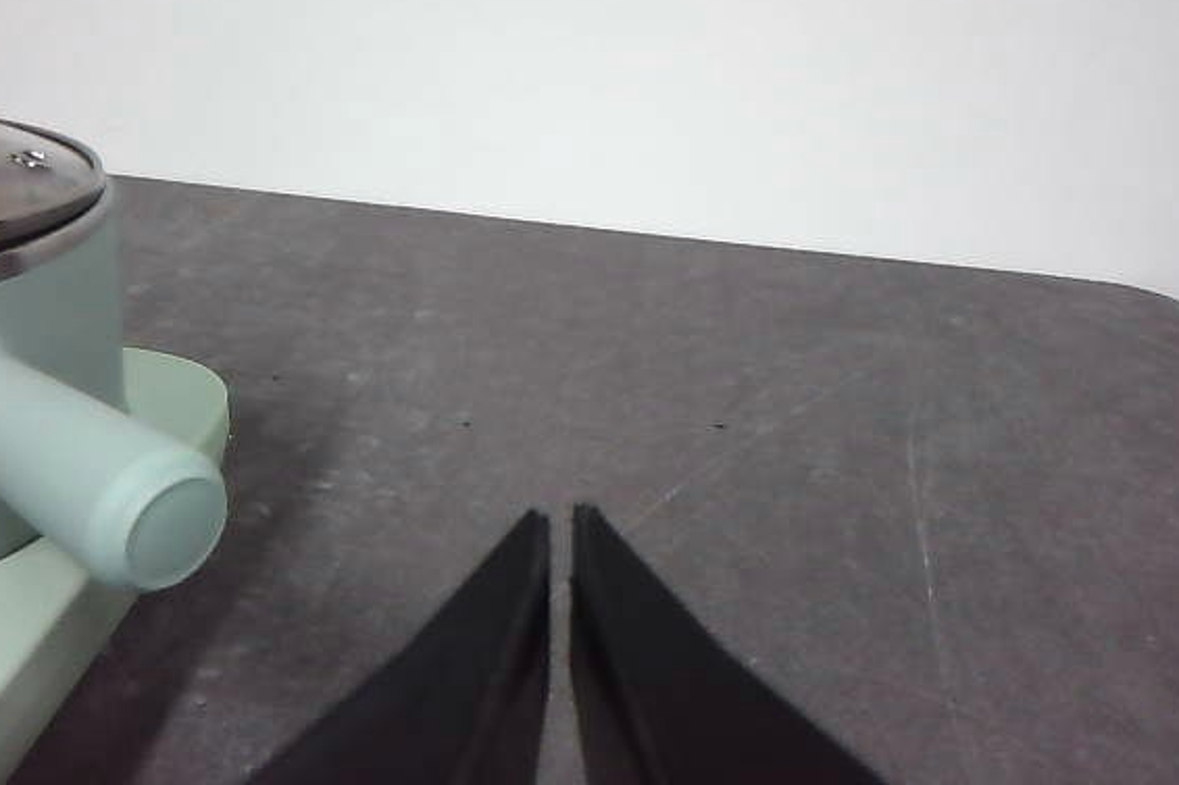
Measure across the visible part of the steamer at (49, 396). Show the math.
Actual span ≈ 18.1 cm
Opposite edges: (49, 132), (49, 715)
Span in pixels = 715 − 132 = 583 px
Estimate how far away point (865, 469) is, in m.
0.449
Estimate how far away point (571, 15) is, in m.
0.684
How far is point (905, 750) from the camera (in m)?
0.297
